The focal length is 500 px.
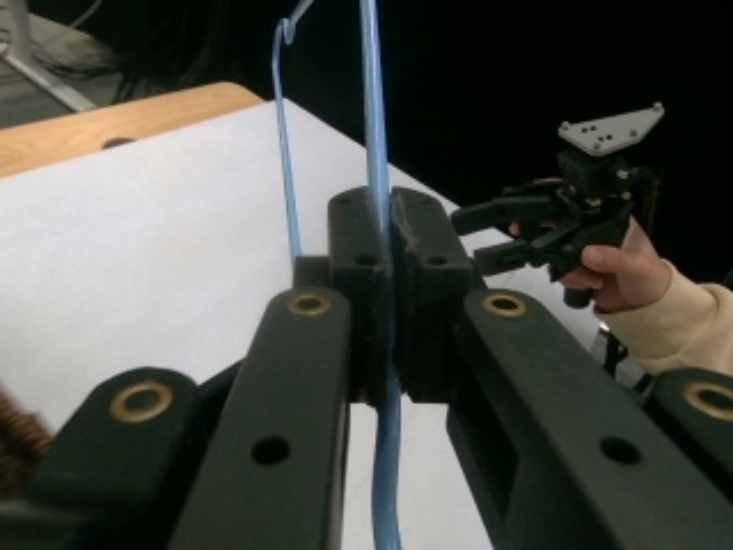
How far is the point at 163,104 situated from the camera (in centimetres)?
62.5

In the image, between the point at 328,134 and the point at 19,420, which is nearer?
the point at 19,420

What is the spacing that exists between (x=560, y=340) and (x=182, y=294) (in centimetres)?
36.0

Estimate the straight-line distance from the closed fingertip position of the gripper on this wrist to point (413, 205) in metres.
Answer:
0.015

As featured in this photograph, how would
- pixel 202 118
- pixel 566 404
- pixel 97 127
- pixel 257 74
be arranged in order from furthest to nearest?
pixel 257 74 → pixel 202 118 → pixel 97 127 → pixel 566 404

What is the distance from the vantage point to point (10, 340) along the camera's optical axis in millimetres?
311

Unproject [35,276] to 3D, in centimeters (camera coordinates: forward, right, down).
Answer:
(35.2, -24.3, 0.1)

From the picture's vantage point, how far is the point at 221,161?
536mm

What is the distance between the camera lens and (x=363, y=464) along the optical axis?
33.5 centimetres

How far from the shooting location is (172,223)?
44.0 cm

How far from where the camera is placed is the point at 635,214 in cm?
40.8

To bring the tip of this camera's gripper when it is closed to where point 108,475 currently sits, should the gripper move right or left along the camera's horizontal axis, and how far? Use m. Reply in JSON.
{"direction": "left", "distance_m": 0.027}

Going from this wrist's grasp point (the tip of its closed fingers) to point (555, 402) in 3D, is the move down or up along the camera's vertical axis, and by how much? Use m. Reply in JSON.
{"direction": "down", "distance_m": 0.020}

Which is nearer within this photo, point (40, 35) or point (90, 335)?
point (90, 335)

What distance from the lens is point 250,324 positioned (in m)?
0.389

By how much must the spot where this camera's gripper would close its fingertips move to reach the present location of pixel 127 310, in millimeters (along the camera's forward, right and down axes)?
(251, -177, 31)

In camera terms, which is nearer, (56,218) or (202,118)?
(56,218)

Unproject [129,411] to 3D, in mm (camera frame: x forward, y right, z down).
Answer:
(61, -30, 17)

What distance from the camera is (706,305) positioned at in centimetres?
41.6

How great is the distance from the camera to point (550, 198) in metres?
0.431

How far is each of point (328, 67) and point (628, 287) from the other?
46.01 inches

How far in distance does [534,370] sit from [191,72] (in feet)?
5.847

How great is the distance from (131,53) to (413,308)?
2.024 m

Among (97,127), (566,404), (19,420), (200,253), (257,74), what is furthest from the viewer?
(257,74)

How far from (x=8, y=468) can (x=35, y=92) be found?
6.076 feet

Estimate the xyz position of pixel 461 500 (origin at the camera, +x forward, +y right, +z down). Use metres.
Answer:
(0.342, 0.065, 0.154)

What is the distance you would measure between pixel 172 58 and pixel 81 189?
146.3 cm
